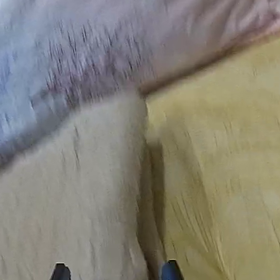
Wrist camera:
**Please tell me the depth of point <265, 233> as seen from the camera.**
0.156 metres

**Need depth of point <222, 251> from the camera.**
0.164 metres

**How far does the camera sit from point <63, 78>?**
0.309 metres

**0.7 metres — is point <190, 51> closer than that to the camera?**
yes

